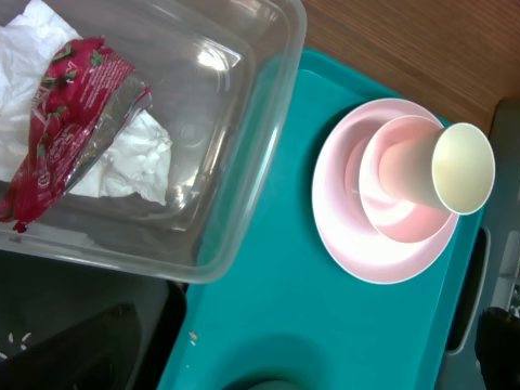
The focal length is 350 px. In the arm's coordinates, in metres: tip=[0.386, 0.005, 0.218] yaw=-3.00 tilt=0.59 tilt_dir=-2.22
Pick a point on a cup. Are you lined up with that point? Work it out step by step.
Cup: at (437, 166)
Spot straight below the gripper: (217, 240)
Gap right in the image ≈ 0.186 m
Gap up in the image ≈ 0.048 m
Image right, in the arm's axes = (cos(yaw), sin(yaw)) = (cos(-3.00), sin(-3.00)) = (-0.990, -0.141)
Image up, in the arm's axes = (-sin(yaw), cos(yaw)) = (0.141, -0.990)
Move = gap right · image right + gap up · image up = 0.186 · (-0.990, -0.141) + 0.048 · (0.141, -0.990) = (-0.177, -0.074) m
Target = tip + move = (0.386, 0.005) + (-0.177, -0.074) = (0.209, -0.069) m
Length of the move = √((-0.177)² + (-0.074)²) = 0.192 m
Lined up (within 0.02 m)? 0.192 ≥ 0.02, so no
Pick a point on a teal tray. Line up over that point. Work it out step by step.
Teal tray: at (320, 329)
Spot straight below the gripper: (217, 240)
Gap right in the image ≈ 0.119 m
Gap up in the image ≈ -0.116 m
Image right, in the arm's axes = (cos(yaw), sin(yaw)) = (cos(-3.00), sin(-3.00)) = (-0.990, -0.141)
Image up, in the arm's axes = (-sin(yaw), cos(yaw)) = (0.141, -0.990)
Move = gap right · image right + gap up · image up = 0.119 · (-0.990, -0.141) + (-0.116) · (0.141, -0.990) = (-0.134, 0.098) m
Target = tip + move = (0.386, 0.005) + (-0.134, 0.098) = (0.252, 0.103) m
Length of the move = √((-0.134)² + 0.098²) = 0.166 m
Lined up already (within 0.02 m)? 0.166 ≥ 0.02, so no
